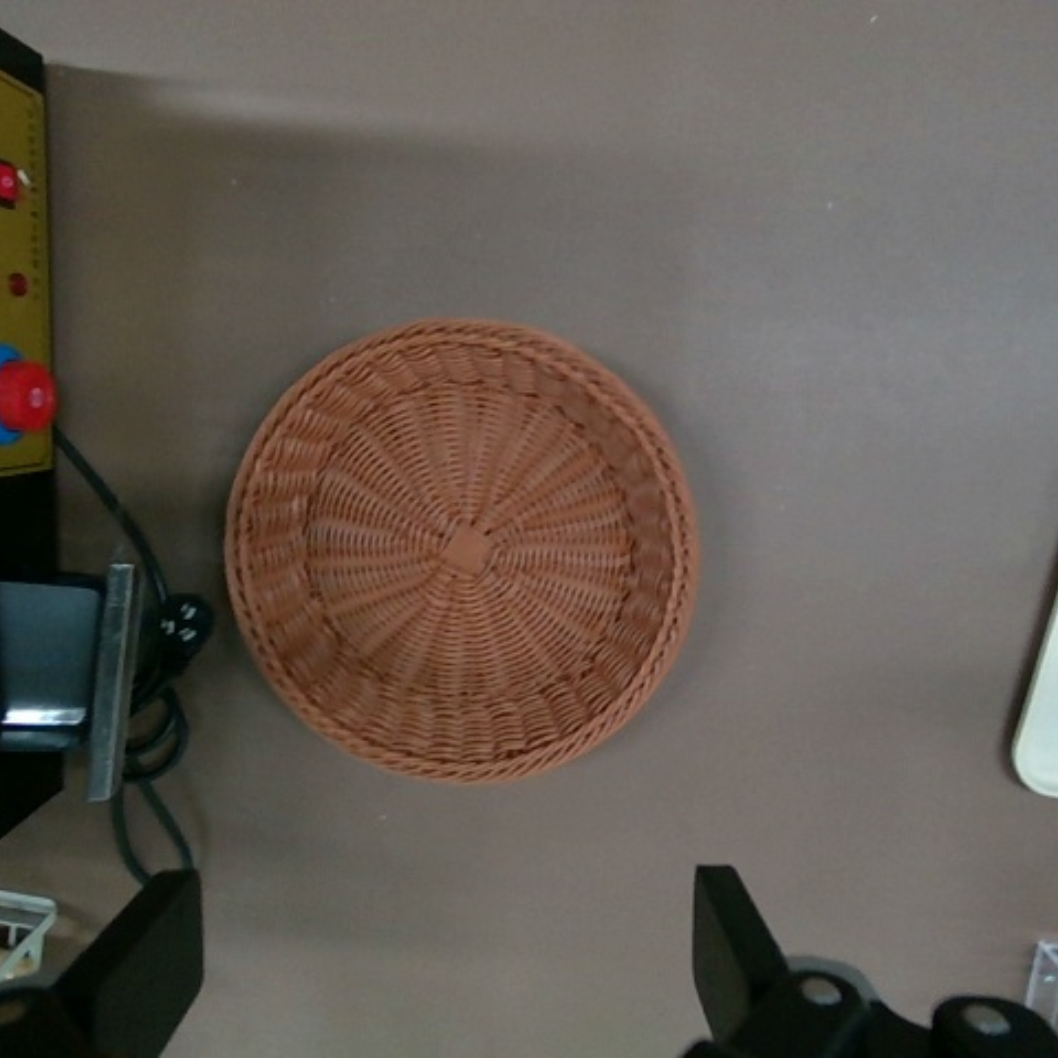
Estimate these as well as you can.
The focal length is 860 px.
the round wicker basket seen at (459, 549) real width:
11 inches
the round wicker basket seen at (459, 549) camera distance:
22 inches
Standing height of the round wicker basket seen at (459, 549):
2 inches
